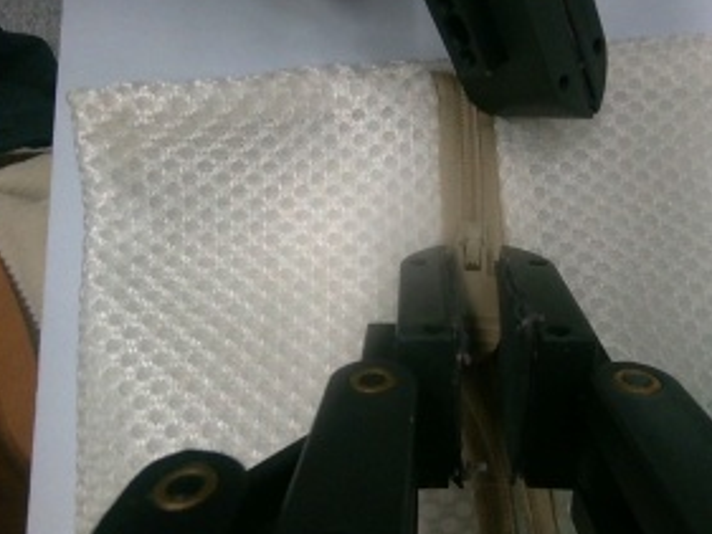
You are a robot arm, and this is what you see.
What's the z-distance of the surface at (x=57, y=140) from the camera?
Somewhere near 132 mm.

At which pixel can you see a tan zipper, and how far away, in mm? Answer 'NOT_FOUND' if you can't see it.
(x=470, y=158), 116 mm

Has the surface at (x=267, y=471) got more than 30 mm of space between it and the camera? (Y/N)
Y

